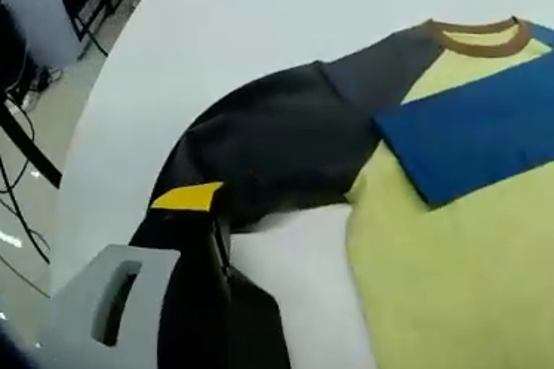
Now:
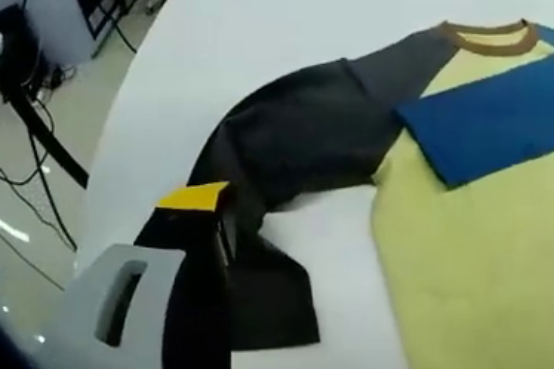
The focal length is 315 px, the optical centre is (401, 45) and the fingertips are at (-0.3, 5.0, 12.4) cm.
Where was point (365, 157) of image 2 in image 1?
[339, 173]
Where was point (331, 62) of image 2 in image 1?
[305, 65]
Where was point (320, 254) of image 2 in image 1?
[291, 280]
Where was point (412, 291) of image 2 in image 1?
[392, 317]
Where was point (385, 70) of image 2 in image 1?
[364, 73]
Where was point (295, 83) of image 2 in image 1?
[266, 89]
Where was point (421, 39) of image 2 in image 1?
[403, 38]
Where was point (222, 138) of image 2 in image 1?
[183, 152]
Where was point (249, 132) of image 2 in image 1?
[216, 144]
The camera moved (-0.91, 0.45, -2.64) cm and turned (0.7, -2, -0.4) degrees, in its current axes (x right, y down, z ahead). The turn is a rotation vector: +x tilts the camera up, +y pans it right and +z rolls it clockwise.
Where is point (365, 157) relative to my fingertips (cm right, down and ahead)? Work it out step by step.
In image 1: (339, 173)
Lens distortion: too large to triangulate
Estimated depth ≈ 23.3 cm
Right of the camera ≈ -2.8 cm
Down from the camera ≈ 8.7 cm
From the fingertips = (right, down, depth) - fingertips = (-2.8, 8.7, 23.3) - (-0.3, 5.0, 12.4) = (-2.5, 3.7, 10.9) cm
Would closing now pinch that exact spot? no
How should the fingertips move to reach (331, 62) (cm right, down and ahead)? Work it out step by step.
In image 1: (305, 65)
Lens distortion: too large to triangulate
Estimated depth ≈ 31.9 cm
Right of the camera ≈ -7.3 cm
Down from the camera ≈ 1.8 cm
From the fingertips = (right, down, depth) - fingertips = (-7.3, 1.8, 31.9) - (-0.3, 5.0, 12.4) = (-7.0, -3.2, 19.5) cm
Would closing now pinch that exact spot? no
